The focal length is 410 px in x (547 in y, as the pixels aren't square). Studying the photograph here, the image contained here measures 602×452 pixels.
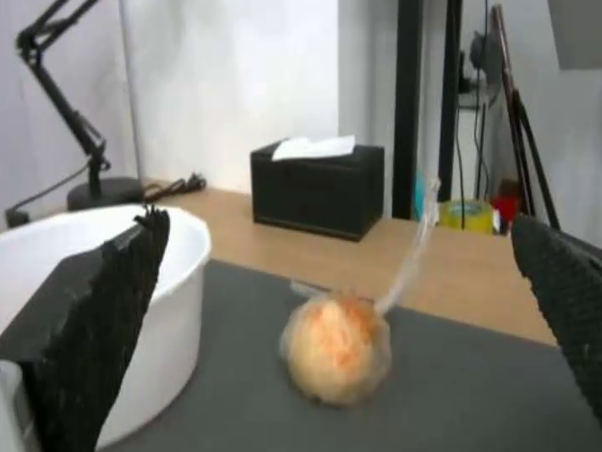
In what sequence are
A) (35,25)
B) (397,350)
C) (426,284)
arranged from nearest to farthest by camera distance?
(397,350), (426,284), (35,25)

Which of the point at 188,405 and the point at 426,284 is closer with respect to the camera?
the point at 188,405

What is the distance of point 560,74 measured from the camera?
7.862 feet

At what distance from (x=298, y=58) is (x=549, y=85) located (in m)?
2.291

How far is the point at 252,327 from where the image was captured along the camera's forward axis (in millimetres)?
454

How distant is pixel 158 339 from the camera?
0.316 metres

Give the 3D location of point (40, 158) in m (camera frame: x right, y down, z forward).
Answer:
(-0.727, -0.141, 1.152)

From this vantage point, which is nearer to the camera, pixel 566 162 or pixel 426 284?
pixel 426 284

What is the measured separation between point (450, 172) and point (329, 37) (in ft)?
2.554

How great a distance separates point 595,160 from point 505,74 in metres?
0.668

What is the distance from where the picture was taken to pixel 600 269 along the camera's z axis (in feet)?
0.294

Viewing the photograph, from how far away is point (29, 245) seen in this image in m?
0.423

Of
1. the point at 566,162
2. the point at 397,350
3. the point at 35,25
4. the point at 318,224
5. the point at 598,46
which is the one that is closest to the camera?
the point at 397,350

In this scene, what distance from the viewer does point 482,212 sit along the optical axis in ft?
3.039

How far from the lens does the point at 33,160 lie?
1.140 metres

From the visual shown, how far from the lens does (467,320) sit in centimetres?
44.7

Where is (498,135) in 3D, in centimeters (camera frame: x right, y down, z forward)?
(126.4, -43.7, 259.8)

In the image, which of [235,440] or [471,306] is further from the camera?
[471,306]

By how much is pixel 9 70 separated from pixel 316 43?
0.855 m

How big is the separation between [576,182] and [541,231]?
288.3 cm

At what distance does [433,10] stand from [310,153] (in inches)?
33.07

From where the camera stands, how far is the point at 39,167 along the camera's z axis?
45.48 inches

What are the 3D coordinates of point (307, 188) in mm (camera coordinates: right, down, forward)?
(10, -45, 659)
